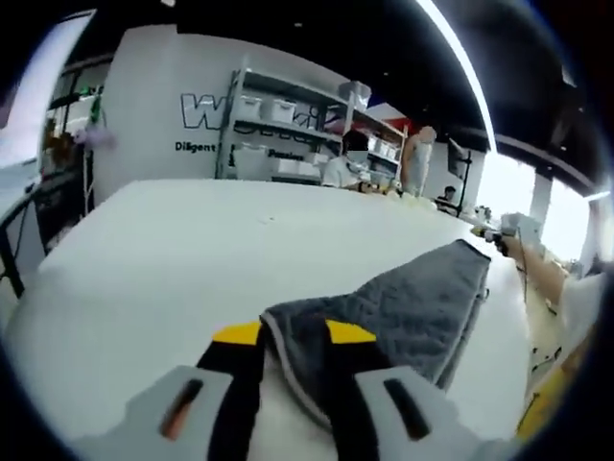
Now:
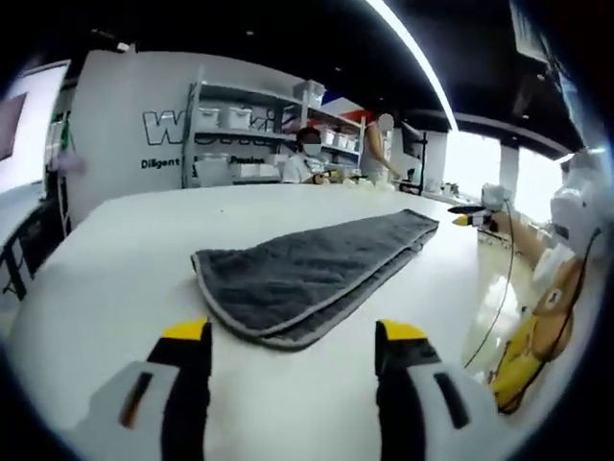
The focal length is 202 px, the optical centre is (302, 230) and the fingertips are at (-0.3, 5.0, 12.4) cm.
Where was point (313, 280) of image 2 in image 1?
[419, 352]
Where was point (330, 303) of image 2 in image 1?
[435, 383]
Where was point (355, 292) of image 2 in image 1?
[451, 361]
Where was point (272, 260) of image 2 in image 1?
[368, 320]
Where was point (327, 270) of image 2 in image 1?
[426, 333]
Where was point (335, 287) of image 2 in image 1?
[440, 360]
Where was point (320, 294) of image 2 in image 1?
[428, 373]
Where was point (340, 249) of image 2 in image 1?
[426, 298]
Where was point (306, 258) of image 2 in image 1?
[401, 315]
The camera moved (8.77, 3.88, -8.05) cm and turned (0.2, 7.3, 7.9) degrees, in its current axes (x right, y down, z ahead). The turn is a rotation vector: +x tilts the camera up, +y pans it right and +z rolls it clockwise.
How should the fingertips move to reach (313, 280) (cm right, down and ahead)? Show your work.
In image 1: (419, 352)
Lens distortion: too large to triangulate
Estimated depth: about 23.2 cm
Right of the camera: about 1.3 cm
Down from the camera: about 5.9 cm
From the fingertips = (right, down, depth) - fingertips = (1.3, 5.9, 23.2) - (-0.3, 5.0, 12.4) = (1.6, 0.9, 10.8) cm
Between the fingers? no
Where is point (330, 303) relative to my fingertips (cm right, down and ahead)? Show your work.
In image 1: (435, 383)
Lens distortion: too large to triangulate
Estimated depth: about 20.2 cm
Right of the camera: about 3.0 cm
Down from the camera: about 7.8 cm
From the fingertips = (right, down, depth) - fingertips = (3.0, 7.8, 20.2) - (-0.3, 5.0, 12.4) = (3.3, 2.8, 7.8) cm
Between the fingers? no
